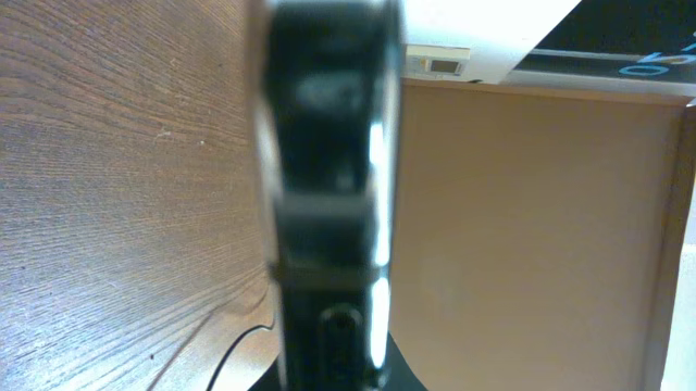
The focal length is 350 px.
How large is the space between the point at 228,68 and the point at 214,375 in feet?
1.05

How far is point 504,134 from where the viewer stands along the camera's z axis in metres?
0.87

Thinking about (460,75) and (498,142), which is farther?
(498,142)

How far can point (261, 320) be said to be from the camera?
498mm

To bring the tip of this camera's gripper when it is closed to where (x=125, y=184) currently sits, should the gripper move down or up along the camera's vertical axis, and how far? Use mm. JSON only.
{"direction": "up", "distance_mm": 42}

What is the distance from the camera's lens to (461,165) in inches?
34.90

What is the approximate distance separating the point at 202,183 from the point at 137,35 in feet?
0.42

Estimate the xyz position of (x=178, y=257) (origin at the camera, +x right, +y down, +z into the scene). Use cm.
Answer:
(-14.0, 5.1, 29.1)

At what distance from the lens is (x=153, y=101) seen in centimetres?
24.1

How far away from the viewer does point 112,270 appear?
0.23 m

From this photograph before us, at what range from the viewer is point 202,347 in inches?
13.70

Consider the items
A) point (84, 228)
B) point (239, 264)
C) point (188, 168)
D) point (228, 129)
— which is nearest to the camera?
point (84, 228)

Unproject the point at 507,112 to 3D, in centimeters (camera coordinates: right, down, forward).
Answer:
(39.4, -21.0, 87.4)

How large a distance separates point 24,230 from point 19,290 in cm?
2.9

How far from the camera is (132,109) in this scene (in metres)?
0.22

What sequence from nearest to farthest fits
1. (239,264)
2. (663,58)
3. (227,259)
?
(227,259) → (239,264) → (663,58)

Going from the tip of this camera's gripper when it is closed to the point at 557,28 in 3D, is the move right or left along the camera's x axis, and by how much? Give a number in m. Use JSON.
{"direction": "right", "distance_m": 0.388}

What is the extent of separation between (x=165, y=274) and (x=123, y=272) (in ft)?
0.15

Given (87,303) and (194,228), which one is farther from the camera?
(194,228)

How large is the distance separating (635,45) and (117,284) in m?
0.90

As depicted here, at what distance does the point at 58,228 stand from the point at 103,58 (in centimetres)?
9.8

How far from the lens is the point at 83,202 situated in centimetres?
19.8

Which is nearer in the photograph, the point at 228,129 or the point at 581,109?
the point at 228,129

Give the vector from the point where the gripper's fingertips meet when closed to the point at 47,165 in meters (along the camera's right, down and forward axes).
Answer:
(-0.150, -0.049, 0.080)

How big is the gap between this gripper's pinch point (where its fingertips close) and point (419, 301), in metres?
0.86

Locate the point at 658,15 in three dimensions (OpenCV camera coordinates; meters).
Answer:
(0.498, -0.291, 0.562)

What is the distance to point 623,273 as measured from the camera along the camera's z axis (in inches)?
32.40
